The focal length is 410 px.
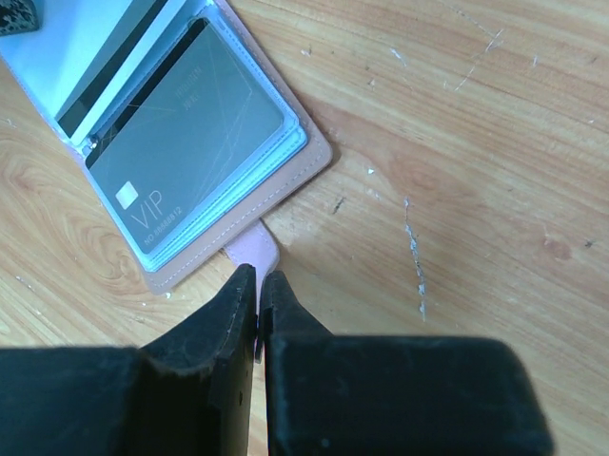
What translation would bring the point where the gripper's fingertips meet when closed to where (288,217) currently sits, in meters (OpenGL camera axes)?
(0.010, 0.021, -0.013)

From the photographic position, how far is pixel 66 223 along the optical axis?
0.666 feet

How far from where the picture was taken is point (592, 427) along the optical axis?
0.451ft

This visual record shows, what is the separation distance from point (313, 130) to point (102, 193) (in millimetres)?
101

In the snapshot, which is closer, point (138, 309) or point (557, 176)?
point (557, 176)

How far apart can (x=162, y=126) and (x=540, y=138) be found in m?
0.136

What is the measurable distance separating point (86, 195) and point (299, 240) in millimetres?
114

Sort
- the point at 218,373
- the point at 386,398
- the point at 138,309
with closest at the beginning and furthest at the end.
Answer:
the point at 386,398 → the point at 218,373 → the point at 138,309

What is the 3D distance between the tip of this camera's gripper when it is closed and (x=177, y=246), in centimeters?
4.5

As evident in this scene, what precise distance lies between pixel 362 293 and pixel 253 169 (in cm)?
6.2

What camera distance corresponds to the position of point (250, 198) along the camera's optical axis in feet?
0.523

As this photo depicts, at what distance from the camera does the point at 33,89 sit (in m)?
0.181

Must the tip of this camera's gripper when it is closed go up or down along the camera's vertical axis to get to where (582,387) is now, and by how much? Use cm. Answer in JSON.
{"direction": "down", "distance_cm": 3.4}

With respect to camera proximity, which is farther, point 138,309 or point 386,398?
point 138,309

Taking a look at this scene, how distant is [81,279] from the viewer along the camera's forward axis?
0.205 meters

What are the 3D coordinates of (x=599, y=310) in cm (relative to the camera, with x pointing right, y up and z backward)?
(9.1, -2.6, -13.2)

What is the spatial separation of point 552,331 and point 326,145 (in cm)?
9.7

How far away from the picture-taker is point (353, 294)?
158 mm

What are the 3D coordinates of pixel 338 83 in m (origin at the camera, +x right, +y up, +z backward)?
(0.012, 0.053, -0.148)

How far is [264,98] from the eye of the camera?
14.8 centimetres

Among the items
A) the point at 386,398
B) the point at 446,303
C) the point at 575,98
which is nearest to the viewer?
the point at 386,398

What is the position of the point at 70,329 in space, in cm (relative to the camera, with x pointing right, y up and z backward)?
(-12.7, -5.5, -21.3)

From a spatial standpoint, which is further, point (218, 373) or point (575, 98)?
point (575, 98)

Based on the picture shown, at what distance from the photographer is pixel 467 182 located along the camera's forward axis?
13.9cm

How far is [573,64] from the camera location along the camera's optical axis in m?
0.125

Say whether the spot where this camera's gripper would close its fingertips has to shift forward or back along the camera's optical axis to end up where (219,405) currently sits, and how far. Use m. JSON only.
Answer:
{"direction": "back", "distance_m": 0.092}

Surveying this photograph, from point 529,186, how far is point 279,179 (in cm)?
8.4
